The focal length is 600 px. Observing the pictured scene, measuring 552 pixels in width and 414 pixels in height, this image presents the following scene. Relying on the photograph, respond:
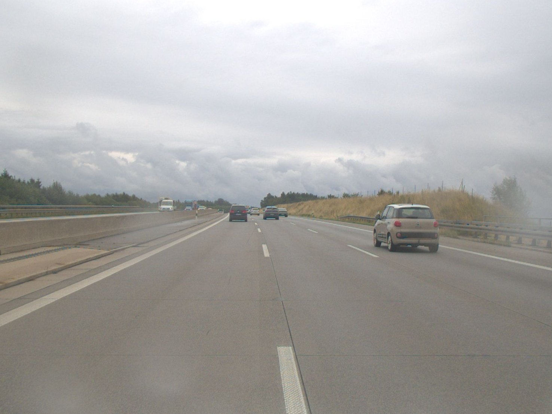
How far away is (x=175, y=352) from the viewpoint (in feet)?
21.0

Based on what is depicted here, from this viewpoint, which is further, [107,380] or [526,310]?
[526,310]

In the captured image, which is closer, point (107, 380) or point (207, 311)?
point (107, 380)

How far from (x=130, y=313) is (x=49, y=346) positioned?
209cm

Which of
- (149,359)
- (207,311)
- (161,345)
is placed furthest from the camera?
(207,311)

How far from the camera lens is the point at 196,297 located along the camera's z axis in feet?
33.6

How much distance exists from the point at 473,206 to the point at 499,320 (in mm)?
47291

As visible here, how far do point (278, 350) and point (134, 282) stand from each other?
20.8 ft

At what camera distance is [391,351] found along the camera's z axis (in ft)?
21.5

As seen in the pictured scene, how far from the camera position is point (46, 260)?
15.6 m

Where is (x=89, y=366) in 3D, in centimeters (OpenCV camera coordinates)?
(-180, 146, 586)

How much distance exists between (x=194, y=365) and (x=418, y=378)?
2128mm

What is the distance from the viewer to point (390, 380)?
541cm

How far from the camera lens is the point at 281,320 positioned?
26.7ft

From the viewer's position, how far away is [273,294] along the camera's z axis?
420 inches

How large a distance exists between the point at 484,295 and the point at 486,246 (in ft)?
50.8

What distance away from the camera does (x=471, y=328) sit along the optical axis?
7.64 m

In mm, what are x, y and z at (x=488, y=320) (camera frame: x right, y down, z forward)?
(2936, 1484, 8281)

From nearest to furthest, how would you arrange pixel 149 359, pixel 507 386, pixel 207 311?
pixel 507 386, pixel 149 359, pixel 207 311

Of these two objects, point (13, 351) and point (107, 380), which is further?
point (13, 351)

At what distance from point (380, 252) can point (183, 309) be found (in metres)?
13.0

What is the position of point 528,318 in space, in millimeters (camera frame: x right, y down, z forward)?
(3611, 1517, 8570)

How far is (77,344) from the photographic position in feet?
22.1
